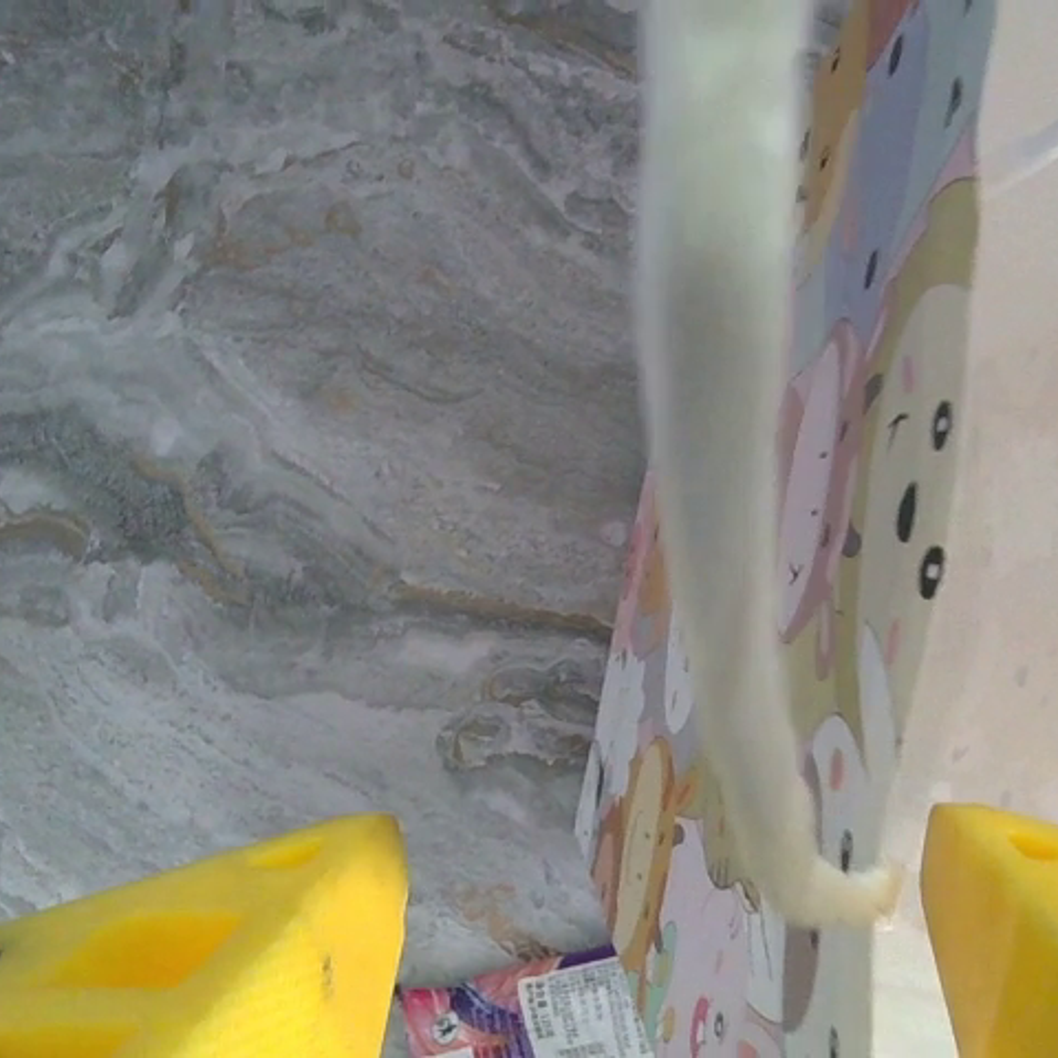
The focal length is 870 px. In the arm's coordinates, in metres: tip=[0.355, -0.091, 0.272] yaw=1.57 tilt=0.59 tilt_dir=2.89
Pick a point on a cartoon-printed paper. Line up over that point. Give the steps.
Cartoon-printed paper: at (728, 981)
Where the gripper would land: (555, 696)
Error right in the image ≈ 0.020 m
Error up in the image ≈ -0.033 m
Image right, in the arm's axes = (cos(yaw), sin(yaw)) = (cos(1.57), sin(1.57)) = (0.001, 1.000)
Image up, in the arm's axes = (-sin(yaw), cos(yaw)) = (-1.000, 0.001)
Move = error right × image right + error up × image up = 0.020 × (0.001, 1.000) + (-0.033) × (-1.000, 0.001) = (0.033, 0.020) m
New position = tip + move = (0.355, -0.091) + (0.033, 0.020) = (0.388, -0.071) m
Length of the move = √(0.033² + 0.020²) = 0.039 m
Lined up before the move (within 0.02 m)? 0.039 ≥ 0.02, so no
